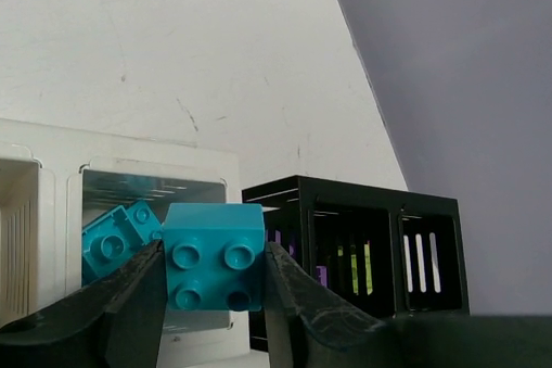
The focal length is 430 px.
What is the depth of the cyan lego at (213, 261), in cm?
14.7
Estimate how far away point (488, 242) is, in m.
0.555
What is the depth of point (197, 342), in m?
0.200
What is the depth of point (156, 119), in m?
0.355
